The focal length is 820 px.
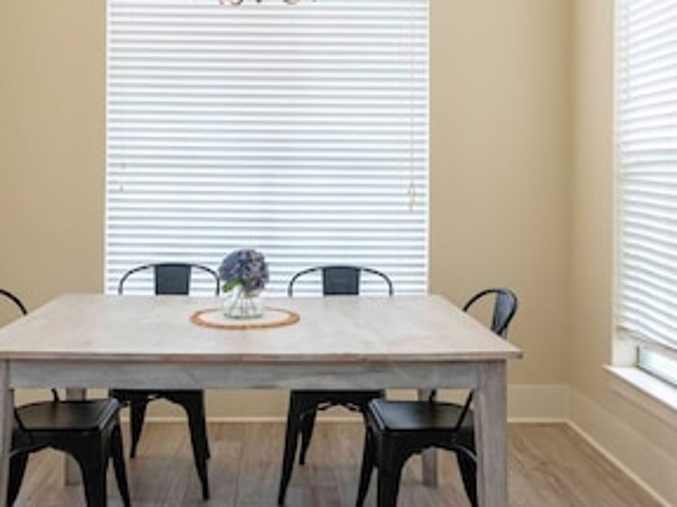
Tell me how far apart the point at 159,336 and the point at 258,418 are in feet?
6.06

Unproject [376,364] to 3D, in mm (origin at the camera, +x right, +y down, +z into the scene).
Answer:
(103, 319, 2444)

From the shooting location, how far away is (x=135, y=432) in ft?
11.6

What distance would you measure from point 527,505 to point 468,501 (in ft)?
0.76

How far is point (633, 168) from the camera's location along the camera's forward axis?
12.2ft

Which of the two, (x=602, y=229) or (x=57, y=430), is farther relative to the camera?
(x=602, y=229)

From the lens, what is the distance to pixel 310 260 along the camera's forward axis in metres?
4.35

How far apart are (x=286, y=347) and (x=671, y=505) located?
175 centimetres

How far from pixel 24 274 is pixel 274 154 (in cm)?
144

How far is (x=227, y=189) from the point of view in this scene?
168 inches

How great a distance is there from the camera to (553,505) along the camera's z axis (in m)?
3.32

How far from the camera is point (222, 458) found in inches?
147

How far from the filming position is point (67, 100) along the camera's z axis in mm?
4062

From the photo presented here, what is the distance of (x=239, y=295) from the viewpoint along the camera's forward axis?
2.94m

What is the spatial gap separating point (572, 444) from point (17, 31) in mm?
3415

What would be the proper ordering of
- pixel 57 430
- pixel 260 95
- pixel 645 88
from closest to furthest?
pixel 57 430
pixel 645 88
pixel 260 95

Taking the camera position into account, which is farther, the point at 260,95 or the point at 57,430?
the point at 260,95

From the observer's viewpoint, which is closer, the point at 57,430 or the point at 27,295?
the point at 57,430

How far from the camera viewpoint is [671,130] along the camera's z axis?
11.1 ft

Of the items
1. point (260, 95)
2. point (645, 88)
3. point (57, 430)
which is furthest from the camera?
point (260, 95)

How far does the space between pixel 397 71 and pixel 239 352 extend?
2343mm

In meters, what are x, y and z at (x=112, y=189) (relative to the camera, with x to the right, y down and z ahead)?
(-1.19, -0.33, 4.18)

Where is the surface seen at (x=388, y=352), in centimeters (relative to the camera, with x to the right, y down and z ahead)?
(14, 28, 242)
